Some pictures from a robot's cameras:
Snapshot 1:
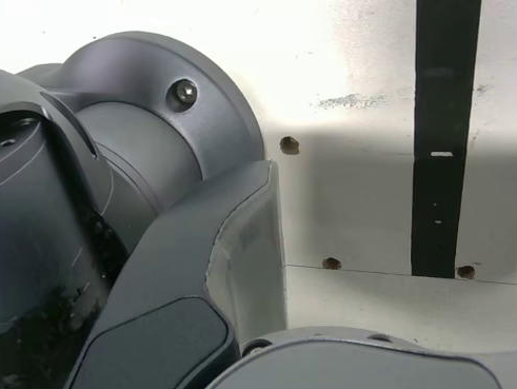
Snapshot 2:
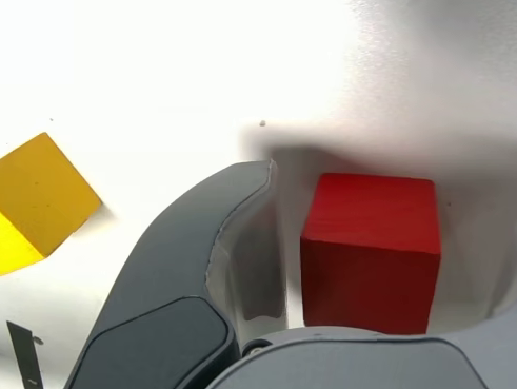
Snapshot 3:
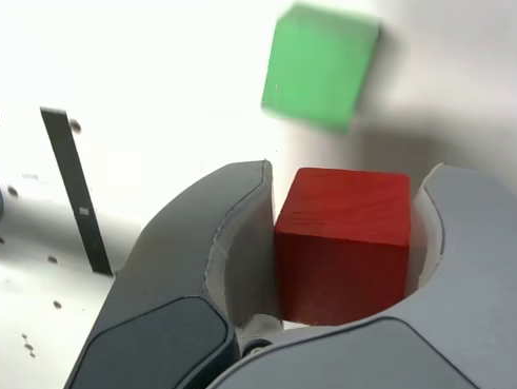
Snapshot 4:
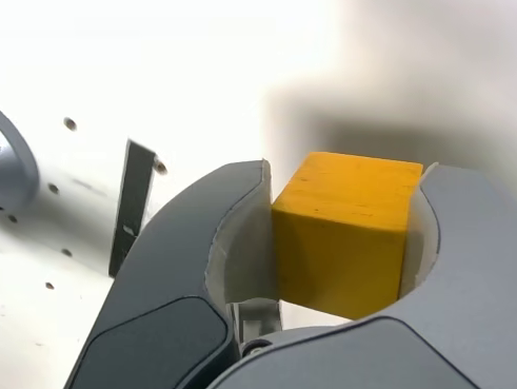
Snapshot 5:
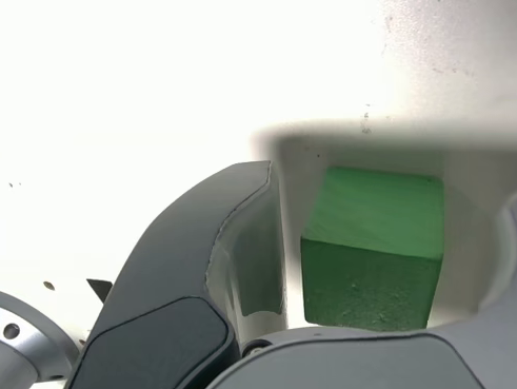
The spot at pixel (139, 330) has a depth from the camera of 7.1 cm.
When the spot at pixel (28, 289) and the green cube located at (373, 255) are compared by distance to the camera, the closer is the green cube located at (373, 255).
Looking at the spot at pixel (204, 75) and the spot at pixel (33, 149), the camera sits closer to the spot at pixel (204, 75).
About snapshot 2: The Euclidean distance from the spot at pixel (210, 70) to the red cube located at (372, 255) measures 8.2 cm.
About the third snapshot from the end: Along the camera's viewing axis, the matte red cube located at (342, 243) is 11.3 cm out.
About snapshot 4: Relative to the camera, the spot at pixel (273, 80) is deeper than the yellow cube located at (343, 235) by 9.7 cm.
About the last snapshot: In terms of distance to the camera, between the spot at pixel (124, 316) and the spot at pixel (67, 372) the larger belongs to the spot at pixel (67, 372).
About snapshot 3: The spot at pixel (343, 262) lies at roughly 11.6 cm from the camera.
